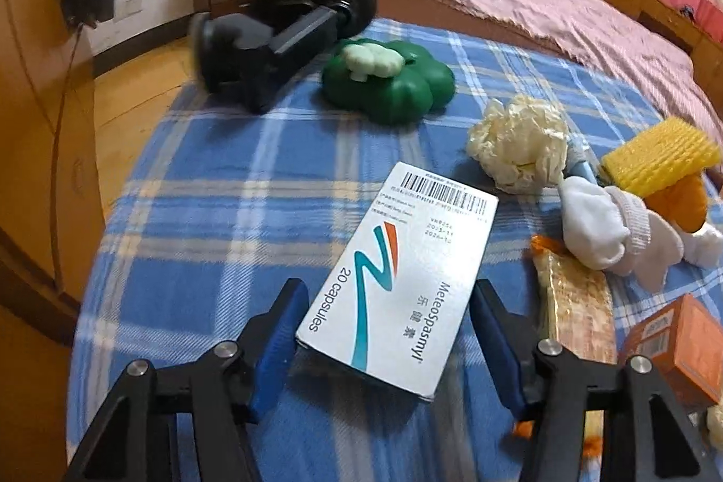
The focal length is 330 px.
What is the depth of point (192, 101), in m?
0.200
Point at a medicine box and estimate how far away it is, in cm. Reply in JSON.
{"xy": [396, 285], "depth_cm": 10.8}
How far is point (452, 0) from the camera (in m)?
0.829
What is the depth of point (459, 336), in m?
0.128
